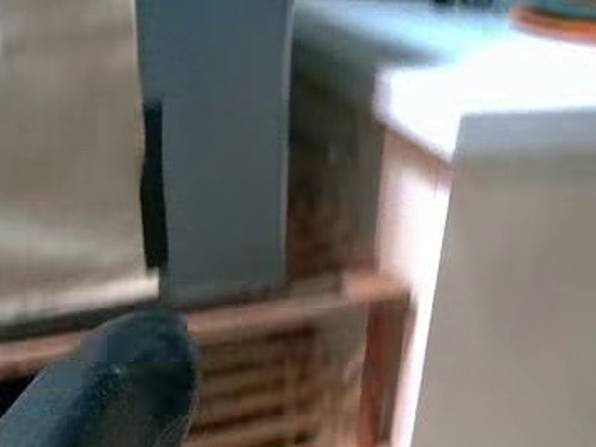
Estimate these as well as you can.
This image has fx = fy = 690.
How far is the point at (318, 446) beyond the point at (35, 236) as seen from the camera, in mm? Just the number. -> 238
